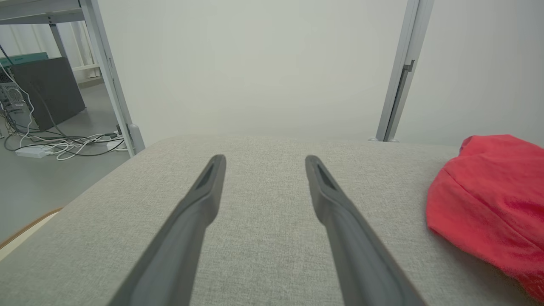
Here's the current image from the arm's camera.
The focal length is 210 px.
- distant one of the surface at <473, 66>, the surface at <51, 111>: surface at <51, 111>
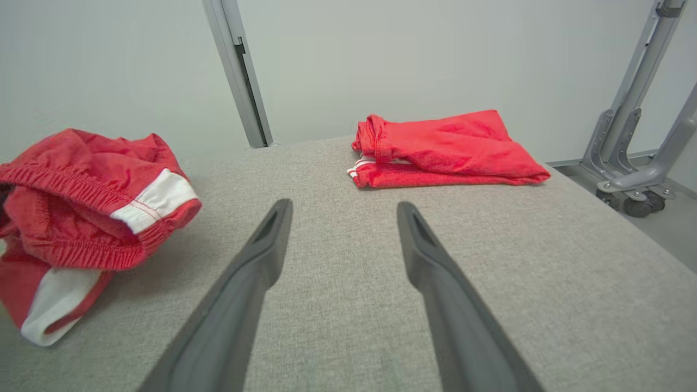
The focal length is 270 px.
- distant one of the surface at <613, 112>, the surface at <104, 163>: surface at <613, 112>
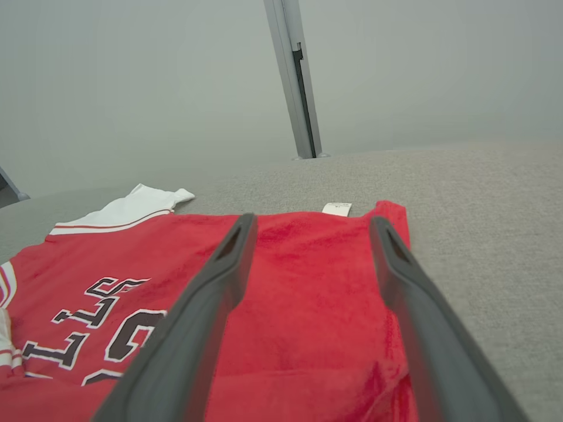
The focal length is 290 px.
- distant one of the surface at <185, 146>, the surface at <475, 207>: surface at <185, 146>
